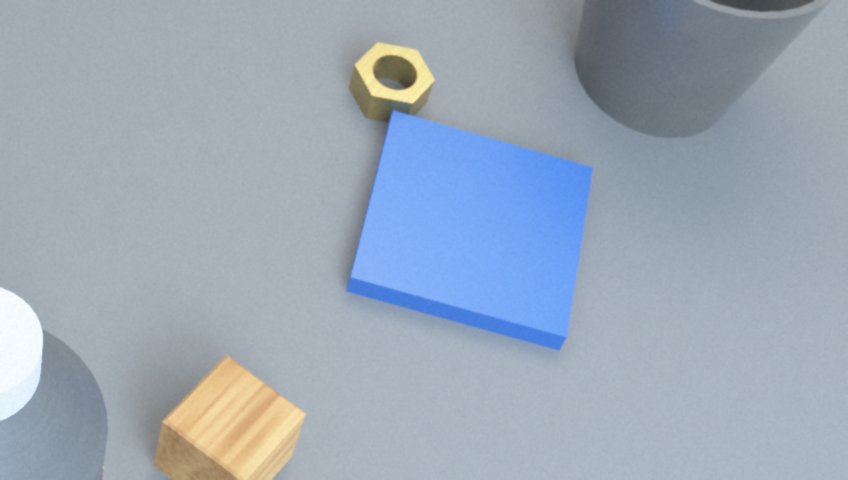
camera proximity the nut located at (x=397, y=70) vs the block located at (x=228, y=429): block
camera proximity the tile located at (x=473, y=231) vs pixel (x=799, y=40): tile located at (x=473, y=231)
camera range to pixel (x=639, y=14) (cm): 59.4
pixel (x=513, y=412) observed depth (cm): 56.5
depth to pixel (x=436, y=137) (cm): 61.3
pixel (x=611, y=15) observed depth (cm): 60.9
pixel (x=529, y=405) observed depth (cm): 56.8
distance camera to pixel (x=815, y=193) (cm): 65.0
